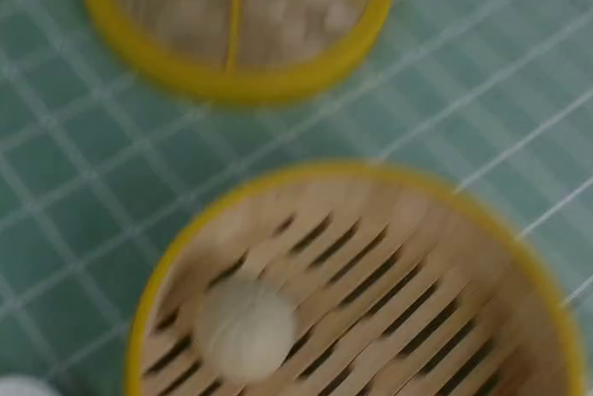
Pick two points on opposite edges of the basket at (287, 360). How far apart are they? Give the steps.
Real size: about 22.1 cm
Edge pixels: (127, 363), (580, 357)
Size in pixels = sqrt((580 - 127)^2 + (363 - 357)^2) = 453 px
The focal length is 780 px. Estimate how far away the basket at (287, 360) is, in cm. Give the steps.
Depth = focal length * real size / size in pixels = 780 * 22.1 / 453 = 38.1 cm
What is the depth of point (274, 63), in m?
0.532
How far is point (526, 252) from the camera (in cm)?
42.0
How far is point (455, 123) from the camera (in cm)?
55.5
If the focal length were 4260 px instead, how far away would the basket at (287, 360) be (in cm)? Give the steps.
Depth = focal length * real size / size in pixels = 4260 * 22.1 / 453 = 207.8 cm
